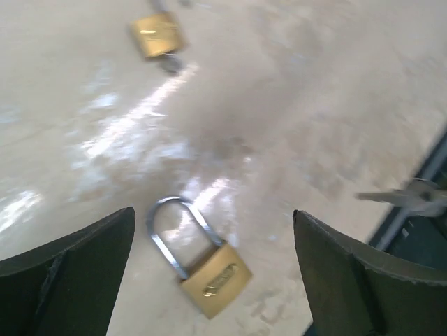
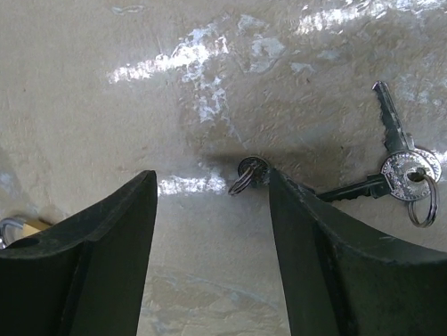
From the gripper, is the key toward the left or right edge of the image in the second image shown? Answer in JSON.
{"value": "right"}
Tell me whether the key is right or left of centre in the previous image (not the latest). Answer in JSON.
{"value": "right"}
